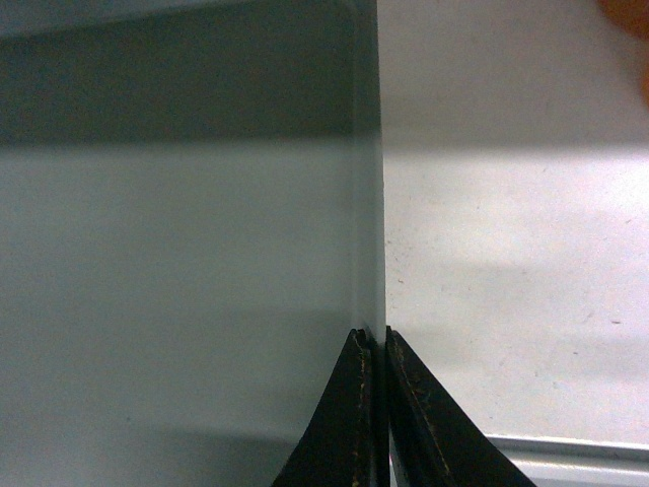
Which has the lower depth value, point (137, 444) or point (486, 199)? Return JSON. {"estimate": "point (137, 444)"}
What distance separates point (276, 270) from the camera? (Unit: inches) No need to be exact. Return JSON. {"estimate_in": 5}
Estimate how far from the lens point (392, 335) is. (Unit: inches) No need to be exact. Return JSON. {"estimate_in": 4}
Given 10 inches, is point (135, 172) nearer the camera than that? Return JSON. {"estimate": true}
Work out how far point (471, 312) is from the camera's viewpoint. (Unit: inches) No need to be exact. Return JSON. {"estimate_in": 7}
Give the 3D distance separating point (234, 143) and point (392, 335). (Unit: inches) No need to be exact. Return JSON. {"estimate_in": 3}
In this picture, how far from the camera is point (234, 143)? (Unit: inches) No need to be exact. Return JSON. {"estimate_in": 5}
